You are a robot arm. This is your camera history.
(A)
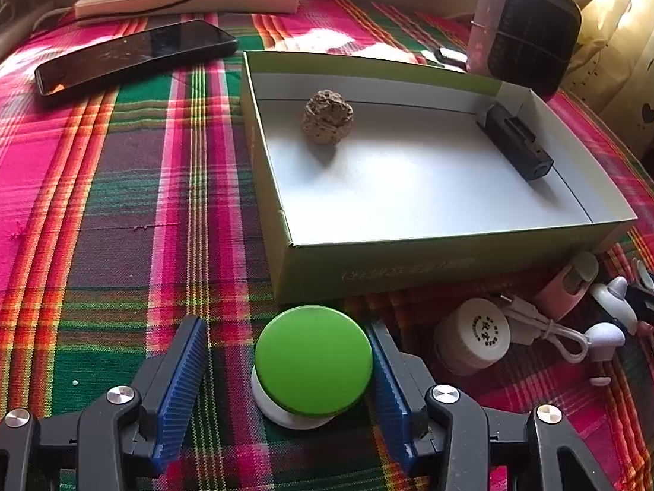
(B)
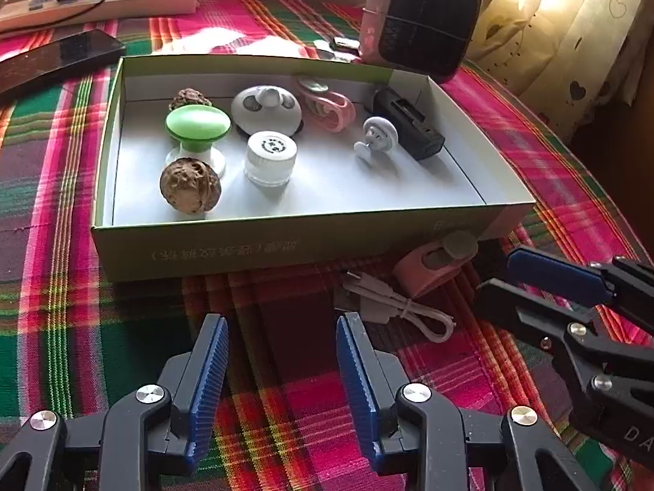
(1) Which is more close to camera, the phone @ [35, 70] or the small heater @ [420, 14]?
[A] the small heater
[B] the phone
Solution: [B] the phone
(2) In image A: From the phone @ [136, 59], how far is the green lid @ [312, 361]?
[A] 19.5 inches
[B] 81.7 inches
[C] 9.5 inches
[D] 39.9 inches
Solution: [C] 9.5 inches
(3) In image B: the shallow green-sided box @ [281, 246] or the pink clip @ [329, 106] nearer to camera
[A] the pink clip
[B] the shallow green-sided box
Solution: [B] the shallow green-sided box
